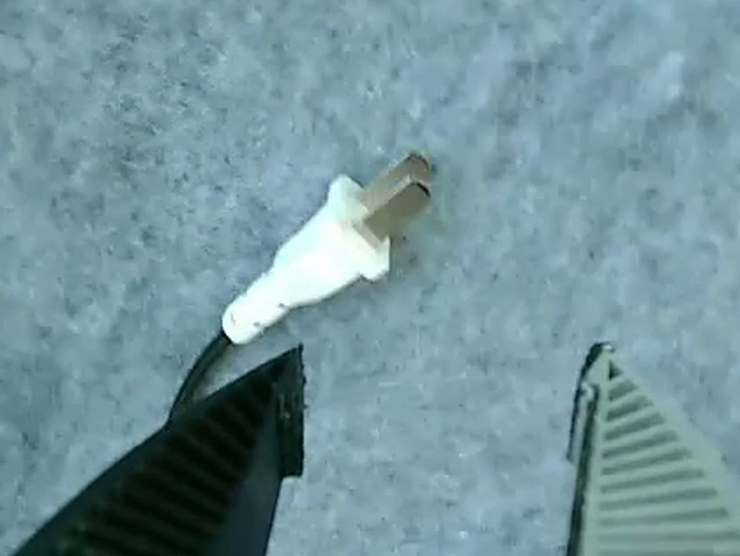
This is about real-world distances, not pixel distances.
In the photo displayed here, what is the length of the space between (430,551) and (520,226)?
91mm

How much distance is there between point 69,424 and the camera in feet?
0.596

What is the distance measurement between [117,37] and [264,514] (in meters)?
0.090

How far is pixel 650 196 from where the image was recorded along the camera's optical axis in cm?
16.6

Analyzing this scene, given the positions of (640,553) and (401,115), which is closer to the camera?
(640,553)

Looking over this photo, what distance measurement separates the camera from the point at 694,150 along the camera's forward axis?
0.533 feet

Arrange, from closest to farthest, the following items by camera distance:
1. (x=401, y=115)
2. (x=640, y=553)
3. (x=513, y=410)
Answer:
1. (x=640, y=553)
2. (x=401, y=115)
3. (x=513, y=410)

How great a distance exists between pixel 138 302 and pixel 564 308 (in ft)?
0.303

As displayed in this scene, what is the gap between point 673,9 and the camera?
0.149 m

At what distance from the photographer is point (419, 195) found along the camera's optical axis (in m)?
0.159

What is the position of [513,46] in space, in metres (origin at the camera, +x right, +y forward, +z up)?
(0.027, 0.150, 0.044)

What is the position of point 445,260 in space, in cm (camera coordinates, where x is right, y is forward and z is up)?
(1.6, 17.0, 0.4)

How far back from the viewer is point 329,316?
0.174 m

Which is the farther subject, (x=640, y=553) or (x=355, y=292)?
(x=355, y=292)

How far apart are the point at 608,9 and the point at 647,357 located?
0.259ft

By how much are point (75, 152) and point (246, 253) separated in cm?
3.9

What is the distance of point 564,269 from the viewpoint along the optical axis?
0.567ft

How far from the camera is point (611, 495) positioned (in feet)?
0.319

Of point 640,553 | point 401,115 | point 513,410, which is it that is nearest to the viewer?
point 640,553

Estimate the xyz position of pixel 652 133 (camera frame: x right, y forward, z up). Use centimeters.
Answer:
(5.6, 16.0, 2.9)

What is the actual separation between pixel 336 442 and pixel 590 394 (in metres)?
0.085

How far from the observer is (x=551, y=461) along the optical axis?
19.6 centimetres
